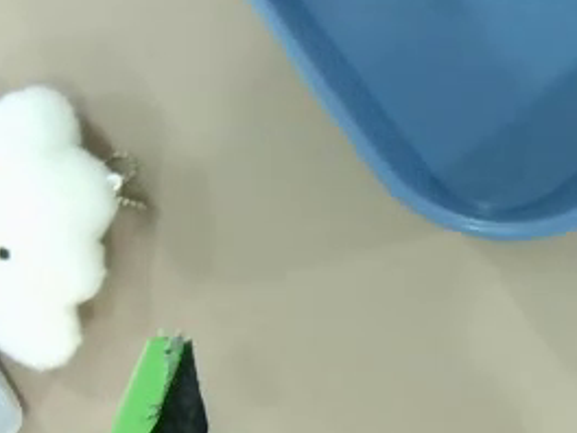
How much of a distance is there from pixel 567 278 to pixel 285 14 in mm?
131

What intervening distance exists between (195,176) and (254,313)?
0.177ft

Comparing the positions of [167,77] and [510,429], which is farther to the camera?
[167,77]

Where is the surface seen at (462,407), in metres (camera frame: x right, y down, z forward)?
(0.058, 0.067, 0.264)

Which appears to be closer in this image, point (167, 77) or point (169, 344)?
point (169, 344)

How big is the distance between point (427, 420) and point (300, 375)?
47 millimetres

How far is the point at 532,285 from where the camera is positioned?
0.260 meters

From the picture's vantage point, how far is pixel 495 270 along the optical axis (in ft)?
0.862

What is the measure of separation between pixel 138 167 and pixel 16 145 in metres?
0.047

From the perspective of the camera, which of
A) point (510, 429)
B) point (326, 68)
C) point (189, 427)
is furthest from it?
point (510, 429)

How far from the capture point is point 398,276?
0.887ft

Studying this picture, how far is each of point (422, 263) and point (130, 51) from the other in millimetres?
136

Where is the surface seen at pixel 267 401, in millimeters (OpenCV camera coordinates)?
(-9, 66, 281)

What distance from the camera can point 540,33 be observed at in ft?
0.842

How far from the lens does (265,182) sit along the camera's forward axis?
282 mm

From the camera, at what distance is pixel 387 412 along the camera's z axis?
27.1 cm

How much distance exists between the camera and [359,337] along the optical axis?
273 mm

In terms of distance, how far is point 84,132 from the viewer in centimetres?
30.0

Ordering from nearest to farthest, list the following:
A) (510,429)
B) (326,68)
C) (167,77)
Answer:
1. (326,68)
2. (510,429)
3. (167,77)

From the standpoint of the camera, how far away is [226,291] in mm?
285

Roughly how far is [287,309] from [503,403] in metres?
0.082

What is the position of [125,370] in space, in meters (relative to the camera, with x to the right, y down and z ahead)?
(-0.062, 0.058, 0.294)
